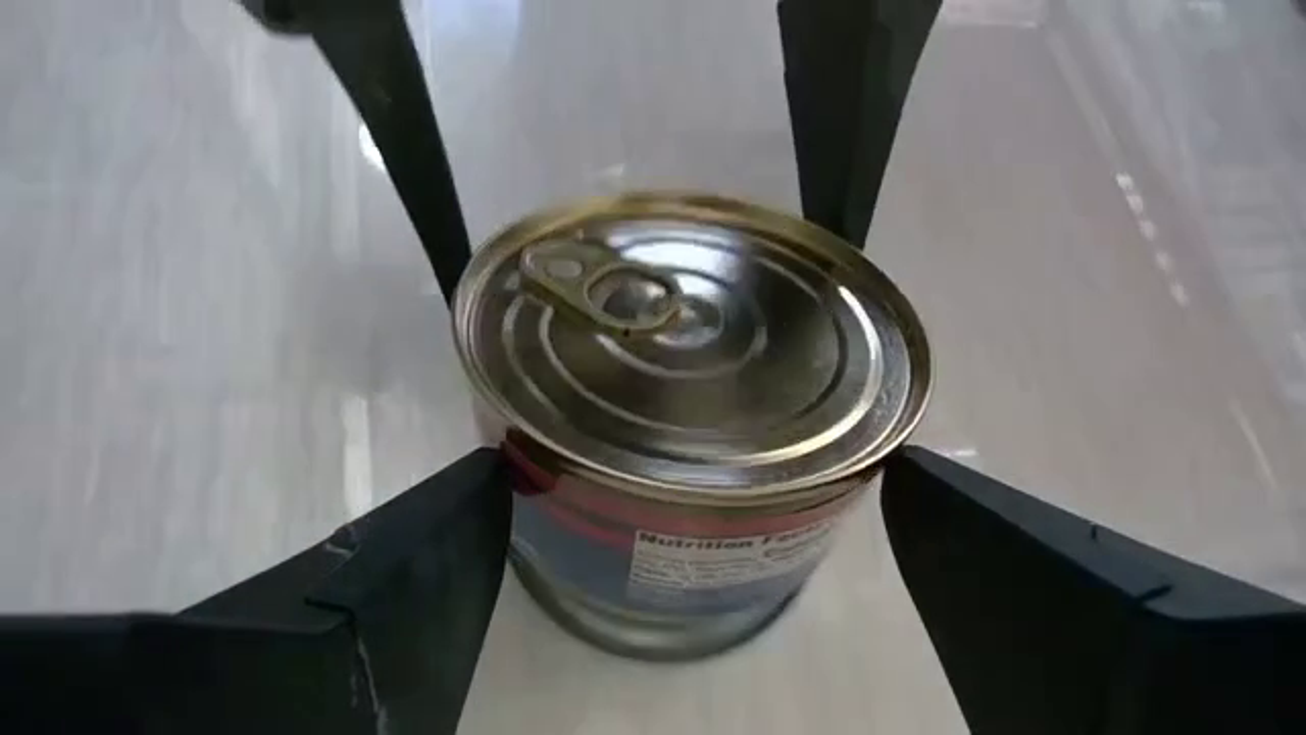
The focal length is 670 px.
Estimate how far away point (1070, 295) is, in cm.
27.0
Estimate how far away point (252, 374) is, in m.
0.191
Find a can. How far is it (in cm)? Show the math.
Location: (690, 344)
Edge pixels: (510, 463), (928, 353)
Size in the image = sqrt((928 - 510)^2 + (463 - 353)^2) = 432 px
Physical size ≈ 7.1 cm
Depth = focal length * physical size / size in the image = 670 * 7.1 / 432 = 11.0 cm
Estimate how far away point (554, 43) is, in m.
0.259
